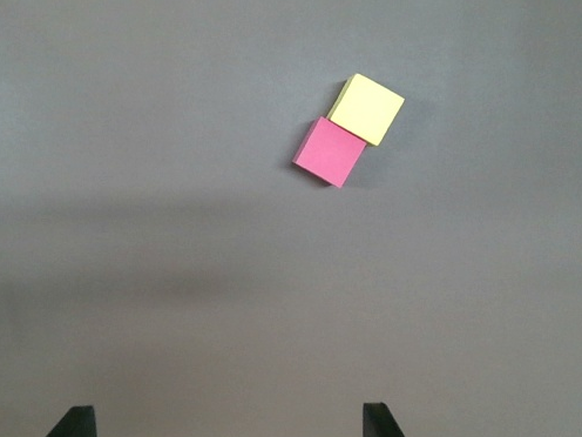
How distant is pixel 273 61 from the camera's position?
1.838 ft

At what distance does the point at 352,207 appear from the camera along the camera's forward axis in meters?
0.591

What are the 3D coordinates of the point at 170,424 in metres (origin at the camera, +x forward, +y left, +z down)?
(0.622, 0.172, 0.295)

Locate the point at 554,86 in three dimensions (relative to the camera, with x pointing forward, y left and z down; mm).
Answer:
(581, -320, -160)

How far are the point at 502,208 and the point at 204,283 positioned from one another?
0.399 metres

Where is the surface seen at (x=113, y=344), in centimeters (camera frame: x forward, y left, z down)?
(60.1, 24.5, 17.4)

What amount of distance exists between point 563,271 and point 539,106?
0.716 ft

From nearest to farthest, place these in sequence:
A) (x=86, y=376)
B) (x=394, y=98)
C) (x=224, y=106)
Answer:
(x=394, y=98) < (x=224, y=106) < (x=86, y=376)

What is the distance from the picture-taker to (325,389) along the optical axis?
2.053 ft

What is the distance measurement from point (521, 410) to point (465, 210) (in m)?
0.302

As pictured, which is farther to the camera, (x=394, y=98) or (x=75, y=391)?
(x=75, y=391)

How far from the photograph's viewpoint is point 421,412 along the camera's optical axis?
0.637 meters

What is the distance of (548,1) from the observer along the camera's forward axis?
1.855 feet

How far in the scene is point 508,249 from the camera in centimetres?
61.0

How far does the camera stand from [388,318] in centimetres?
61.5

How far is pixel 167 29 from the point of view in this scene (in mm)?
548

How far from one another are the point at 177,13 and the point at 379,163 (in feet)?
1.001

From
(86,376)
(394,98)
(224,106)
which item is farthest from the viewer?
(86,376)

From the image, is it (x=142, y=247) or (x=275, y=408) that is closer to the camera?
(x=142, y=247)

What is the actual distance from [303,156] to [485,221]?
0.261 m

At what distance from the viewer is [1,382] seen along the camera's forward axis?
60.1 cm

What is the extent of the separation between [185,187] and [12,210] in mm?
231
